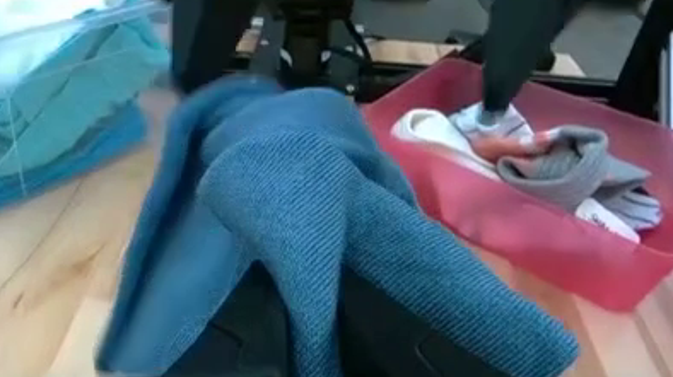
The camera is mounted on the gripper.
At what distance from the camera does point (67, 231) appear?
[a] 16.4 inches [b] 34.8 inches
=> a
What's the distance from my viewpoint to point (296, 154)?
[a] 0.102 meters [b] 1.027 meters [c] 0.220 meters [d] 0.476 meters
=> a
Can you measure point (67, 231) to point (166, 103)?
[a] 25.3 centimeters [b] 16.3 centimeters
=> b
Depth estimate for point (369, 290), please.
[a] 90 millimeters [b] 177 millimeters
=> a
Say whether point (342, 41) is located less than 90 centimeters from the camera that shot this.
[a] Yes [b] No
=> a
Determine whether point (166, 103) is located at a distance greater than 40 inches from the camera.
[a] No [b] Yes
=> a
